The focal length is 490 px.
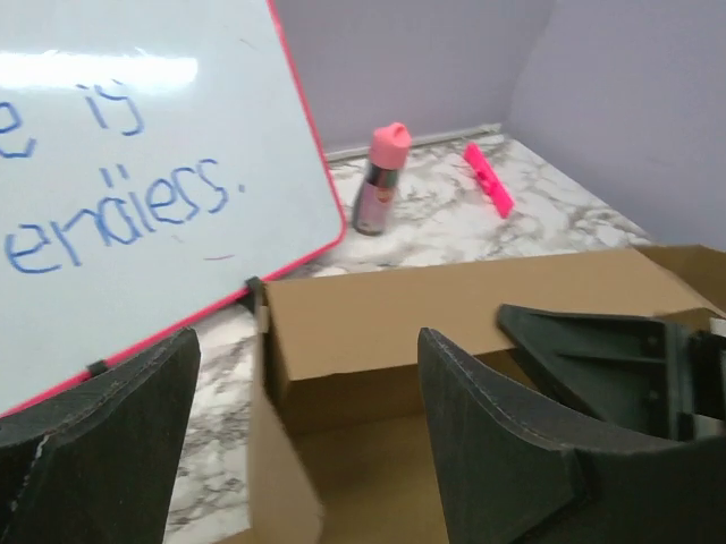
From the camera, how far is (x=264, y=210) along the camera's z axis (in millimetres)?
465

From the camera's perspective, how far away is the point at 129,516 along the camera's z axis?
0.303 feet

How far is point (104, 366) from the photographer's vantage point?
35.3 cm

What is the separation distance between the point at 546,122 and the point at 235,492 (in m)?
0.782

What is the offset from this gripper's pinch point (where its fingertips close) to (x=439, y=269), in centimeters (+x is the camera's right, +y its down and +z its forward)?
(6.1, -2.2, 14.0)

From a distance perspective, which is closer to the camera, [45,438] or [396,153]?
[45,438]

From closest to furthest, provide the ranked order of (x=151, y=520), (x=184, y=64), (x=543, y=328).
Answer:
(x=151, y=520), (x=543, y=328), (x=184, y=64)

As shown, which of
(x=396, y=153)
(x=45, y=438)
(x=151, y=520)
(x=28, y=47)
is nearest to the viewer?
(x=45, y=438)

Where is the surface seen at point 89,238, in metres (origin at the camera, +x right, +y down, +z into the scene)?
(-0.209, -0.025, 0.359)

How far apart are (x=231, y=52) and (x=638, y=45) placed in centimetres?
59.2

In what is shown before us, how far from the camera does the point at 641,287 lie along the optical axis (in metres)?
0.312

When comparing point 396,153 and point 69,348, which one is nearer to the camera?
point 69,348

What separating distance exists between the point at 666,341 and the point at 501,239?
417mm

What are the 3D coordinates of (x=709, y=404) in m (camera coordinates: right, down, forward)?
(0.157, 0.060, 0.231)

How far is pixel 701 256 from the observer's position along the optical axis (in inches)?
14.57

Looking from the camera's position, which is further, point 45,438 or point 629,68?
point 629,68

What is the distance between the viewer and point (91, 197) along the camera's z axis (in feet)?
1.187

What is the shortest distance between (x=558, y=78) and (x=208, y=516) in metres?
0.815

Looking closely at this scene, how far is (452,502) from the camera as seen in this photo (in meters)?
0.111

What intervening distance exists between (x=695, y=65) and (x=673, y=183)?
156mm

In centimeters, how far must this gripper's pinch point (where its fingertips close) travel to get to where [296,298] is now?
10.5

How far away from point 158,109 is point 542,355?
0.347 meters

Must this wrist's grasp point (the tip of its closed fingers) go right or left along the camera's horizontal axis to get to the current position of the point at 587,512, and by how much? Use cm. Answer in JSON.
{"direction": "right", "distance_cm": 4.3}

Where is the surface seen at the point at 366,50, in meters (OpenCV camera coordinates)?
(0.004, -0.287, 0.640)

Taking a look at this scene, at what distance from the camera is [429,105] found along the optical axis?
785mm

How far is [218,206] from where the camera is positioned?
0.433 meters

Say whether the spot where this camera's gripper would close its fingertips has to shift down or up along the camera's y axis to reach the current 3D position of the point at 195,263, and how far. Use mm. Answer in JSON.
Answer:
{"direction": "up", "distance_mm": 28}
